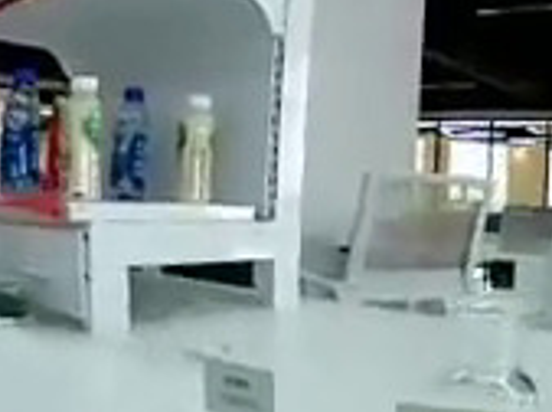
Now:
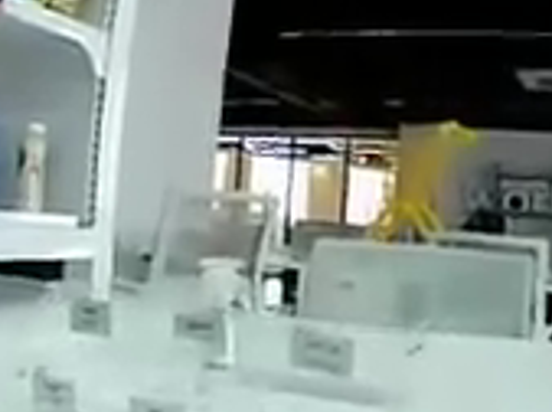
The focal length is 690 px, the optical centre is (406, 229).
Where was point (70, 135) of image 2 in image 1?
[245, 108]
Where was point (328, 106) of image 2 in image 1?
[526, 87]
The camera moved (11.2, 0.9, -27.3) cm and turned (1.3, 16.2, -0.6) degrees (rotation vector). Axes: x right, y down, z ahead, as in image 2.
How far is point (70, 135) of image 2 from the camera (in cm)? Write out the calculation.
Match in image 1: (245, 108)
Lens distortion: too large to triangulate
Depth by eye ≈ 126.5 cm
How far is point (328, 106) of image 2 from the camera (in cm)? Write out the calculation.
Match in image 1: (526, 87)
Lens distortion: small
With the camera's turn undone = (526, 87) rotated by (-1.3, -16.2, 0.6) degrees = (331, 105)
Parallax in x = 331 - 328 = 3 px, too small to triangulate
Depth by eye ≈ 581.5 cm
